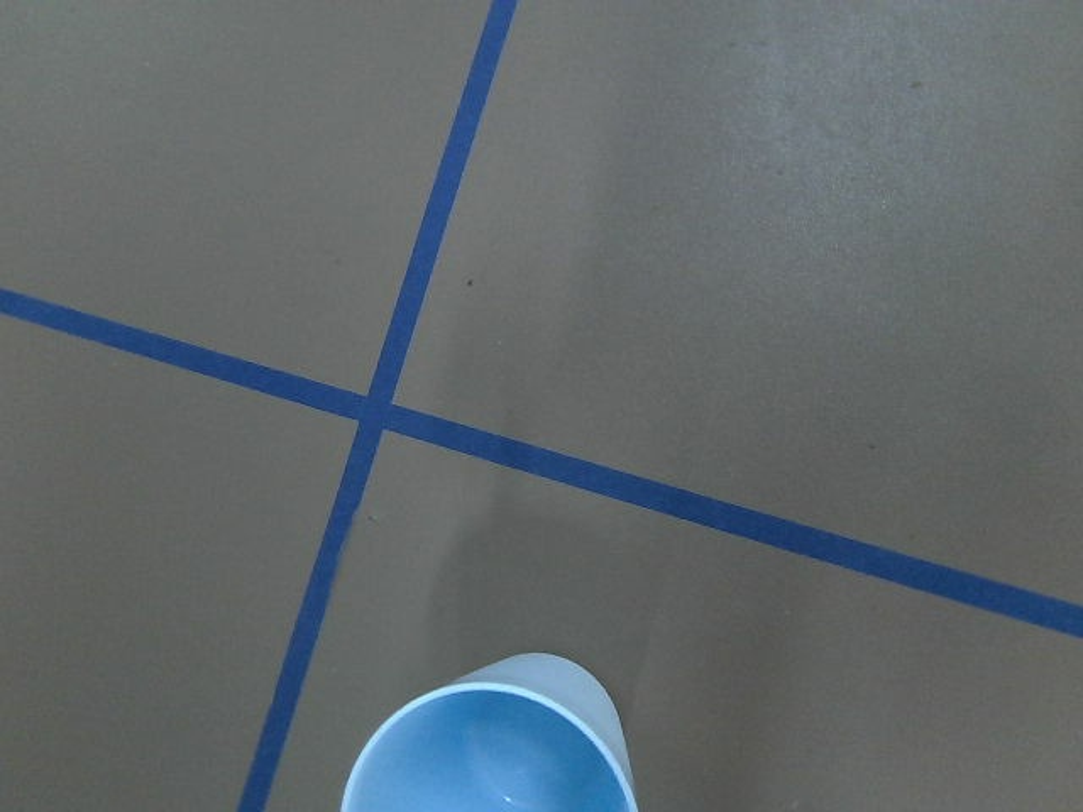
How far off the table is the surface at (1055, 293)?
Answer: around 0.0 inches
